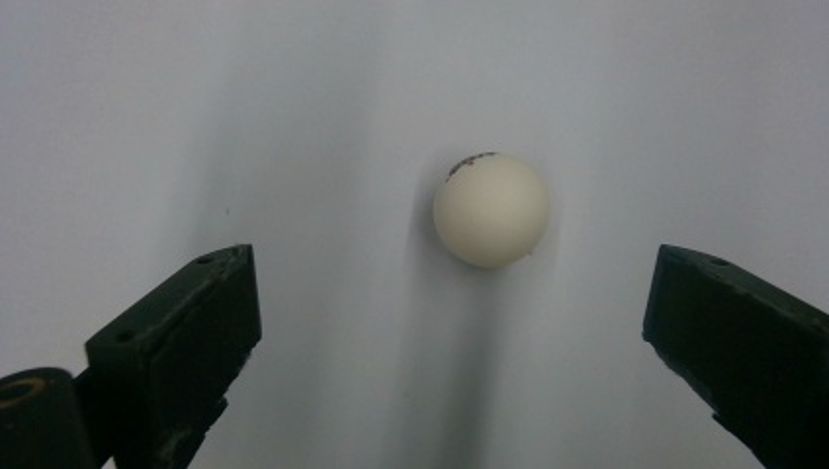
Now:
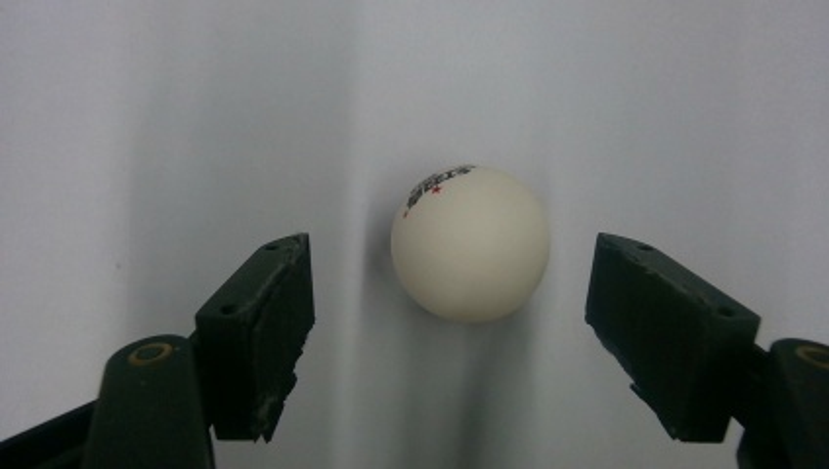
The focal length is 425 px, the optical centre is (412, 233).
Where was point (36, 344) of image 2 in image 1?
[157, 268]
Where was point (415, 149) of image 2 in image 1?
[456, 149]
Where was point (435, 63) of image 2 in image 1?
[477, 88]
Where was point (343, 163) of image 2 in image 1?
[401, 155]
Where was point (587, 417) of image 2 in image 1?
[574, 370]
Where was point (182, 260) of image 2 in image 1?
[272, 216]
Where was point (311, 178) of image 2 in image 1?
[376, 164]
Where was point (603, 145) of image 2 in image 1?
[601, 158]
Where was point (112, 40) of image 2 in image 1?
[244, 54]
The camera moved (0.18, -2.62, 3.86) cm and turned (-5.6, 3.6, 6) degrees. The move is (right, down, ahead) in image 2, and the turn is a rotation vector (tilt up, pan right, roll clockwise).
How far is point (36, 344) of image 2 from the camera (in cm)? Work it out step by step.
In image 1: (157, 268)
Lens distortion: small
With the camera's turn undone = (157, 268) rotated by (5.6, -3.6, -6) degrees = (124, 256)
Shift in x = 124 - 36 = 88 px
Pixels from centre = 124 - 412 = -288 px
Depth = (focal length · move right - pixels from centre · move ahead) / shift = (425 · 0.18 - (-288) · 3.86) / 88 = (76.5 - (-1111.68)) / 88 = 1188.18 / 88 = 13.5 cm
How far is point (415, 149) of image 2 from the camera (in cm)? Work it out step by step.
In image 1: (456, 149)
Lens distortion: small
With the camera's turn undone = (456, 149) rotated by (5.6, -3.6, -6) degrees = (419, 102)
Shift in y = 102 - 149 = -47 px
Pixels from centre = 102 - 233 = -131 px
Depth = (focal length · move down - pixels from centre · move ahead) / shift = (425 · (-2.62) - (-131) · 3.86) / (-47) = (-1113.5 - (-505.66)) / (-47) = -607.84 / (-47) = 12.9 cm
